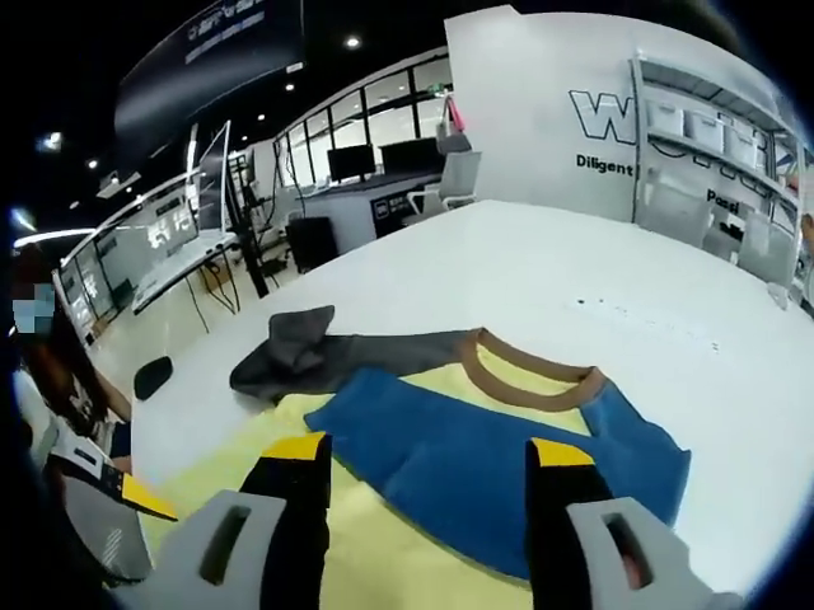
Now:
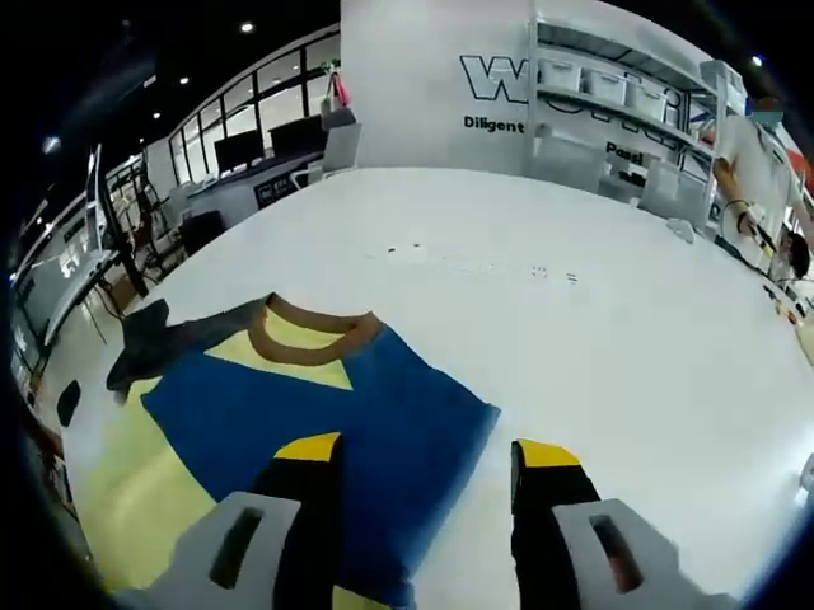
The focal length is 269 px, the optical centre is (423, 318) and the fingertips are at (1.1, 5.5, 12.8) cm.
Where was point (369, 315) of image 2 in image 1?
[594, 369]
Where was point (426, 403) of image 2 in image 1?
[648, 450]
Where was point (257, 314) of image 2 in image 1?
[467, 348]
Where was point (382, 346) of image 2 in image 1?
[608, 398]
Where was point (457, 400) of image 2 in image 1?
[667, 451]
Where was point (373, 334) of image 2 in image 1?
[600, 387]
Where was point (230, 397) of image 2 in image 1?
[458, 436]
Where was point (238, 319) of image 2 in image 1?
[441, 349]
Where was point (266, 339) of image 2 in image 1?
[489, 378]
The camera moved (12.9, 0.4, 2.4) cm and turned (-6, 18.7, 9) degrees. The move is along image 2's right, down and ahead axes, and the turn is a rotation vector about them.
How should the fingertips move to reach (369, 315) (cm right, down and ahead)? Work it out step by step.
Match in image 1: (594, 369)
Lens distortion: too large to triangulate
Depth ≈ 22.7 cm
Right of the camera = (x - centre x) · depth / focal length = (369 - 423) · 22.7 / 269 = -4.6 cm
Down from the camera = (y - centre y) · depth / focal length = (315 - 318) · 22.7 / 269 = -0.3 cm
Offset = (right, down, depth) - fingertips = (-4.6, -0.3, 22.7) - (1.1, 5.5, 12.8) = (-5.7, -5.8, 9.9) cm
Between the fingers? no
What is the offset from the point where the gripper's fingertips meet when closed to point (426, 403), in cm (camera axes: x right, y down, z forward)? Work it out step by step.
Match in image 1: (648, 450)
Lens distortion: too large to triangulate
Depth ≈ 16.7 cm
Right of the camera ≈ 0.2 cm
Down from the camera ≈ 5.5 cm
Offset = (right, down, depth) - fingertips = (0.2, 5.5, 16.7) - (1.1, 5.5, 12.8) = (-0.9, 0.0, 3.9) cm
Between the fingers? no
